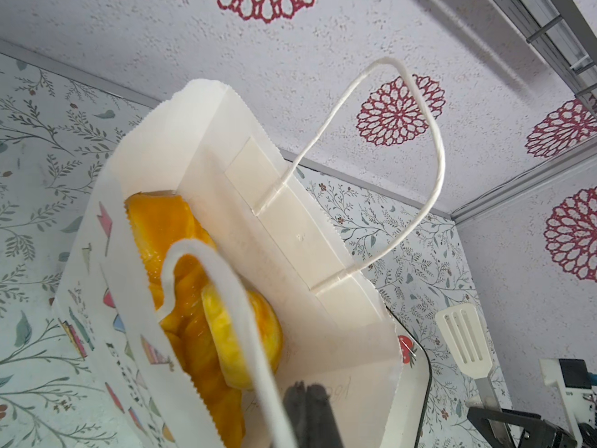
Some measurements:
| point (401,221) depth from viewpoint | 755 mm |
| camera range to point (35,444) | 281 mm |
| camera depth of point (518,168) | 784 mm |
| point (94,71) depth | 470 mm |
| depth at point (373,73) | 523 mm |
